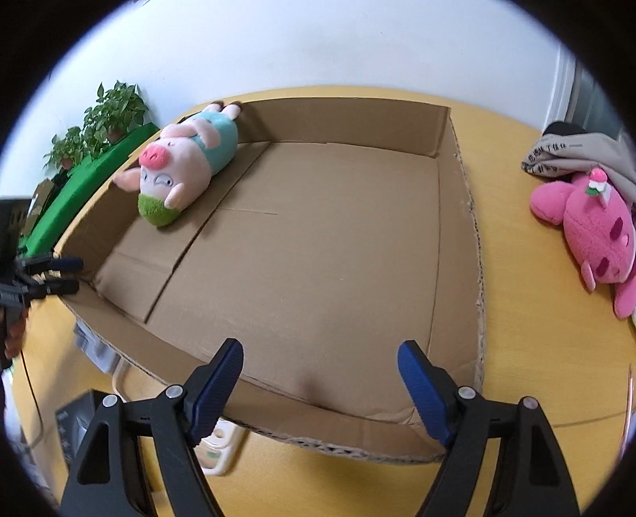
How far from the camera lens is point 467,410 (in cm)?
6.2

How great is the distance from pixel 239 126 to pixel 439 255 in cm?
34.6

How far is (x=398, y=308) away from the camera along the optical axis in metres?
0.19

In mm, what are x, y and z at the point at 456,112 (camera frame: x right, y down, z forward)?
(355, -420, 454)

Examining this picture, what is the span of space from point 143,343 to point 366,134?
362 millimetres

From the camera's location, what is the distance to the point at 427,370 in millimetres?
88

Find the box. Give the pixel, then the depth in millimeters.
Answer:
(318, 258), 223 millimeters

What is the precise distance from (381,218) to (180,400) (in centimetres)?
23.1

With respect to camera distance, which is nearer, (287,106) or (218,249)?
(218,249)

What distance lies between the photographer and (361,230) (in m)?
0.24

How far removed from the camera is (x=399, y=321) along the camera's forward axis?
18.3cm

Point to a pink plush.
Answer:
(596,230)

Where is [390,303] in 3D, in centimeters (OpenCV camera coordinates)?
(5.8, 2.3, 19.2)

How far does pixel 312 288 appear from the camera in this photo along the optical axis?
20.7 cm

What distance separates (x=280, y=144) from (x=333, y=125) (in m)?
0.09

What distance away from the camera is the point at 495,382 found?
5.87 inches

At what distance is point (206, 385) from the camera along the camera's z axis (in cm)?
7.8

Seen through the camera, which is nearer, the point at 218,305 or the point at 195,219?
the point at 218,305

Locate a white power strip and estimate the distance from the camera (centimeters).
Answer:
(218, 445), 14.2 centimeters

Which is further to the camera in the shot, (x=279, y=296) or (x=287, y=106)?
(x=287, y=106)

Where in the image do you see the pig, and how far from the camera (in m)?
[183,163], 0.225 m
